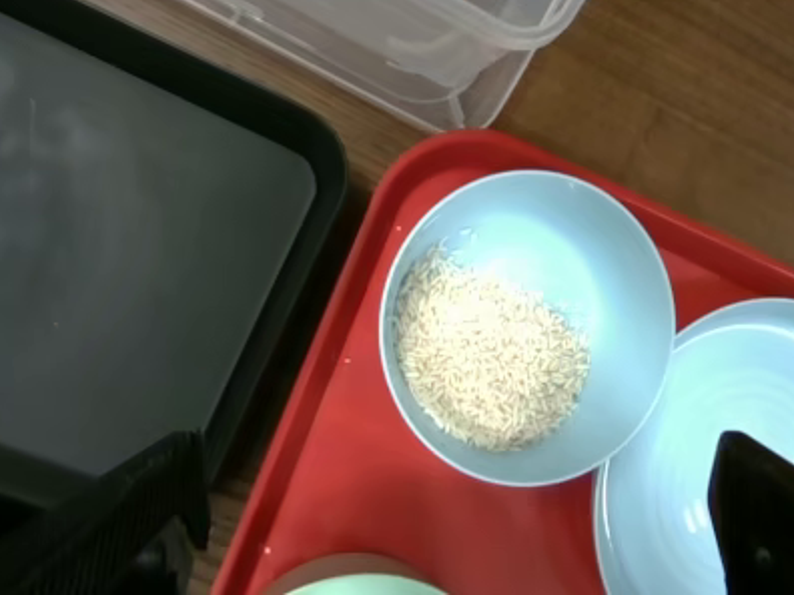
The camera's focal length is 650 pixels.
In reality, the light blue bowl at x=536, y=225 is 118 millimeters wide.
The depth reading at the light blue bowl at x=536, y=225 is 286 millimeters.
